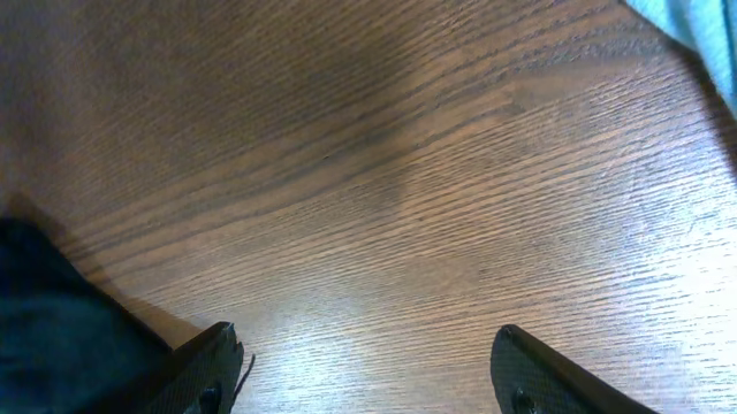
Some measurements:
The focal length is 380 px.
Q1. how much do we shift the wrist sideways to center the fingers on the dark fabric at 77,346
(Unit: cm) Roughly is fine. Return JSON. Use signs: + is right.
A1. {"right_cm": -18}

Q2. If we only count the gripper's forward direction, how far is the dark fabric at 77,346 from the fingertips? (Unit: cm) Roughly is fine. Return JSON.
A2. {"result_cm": 10}

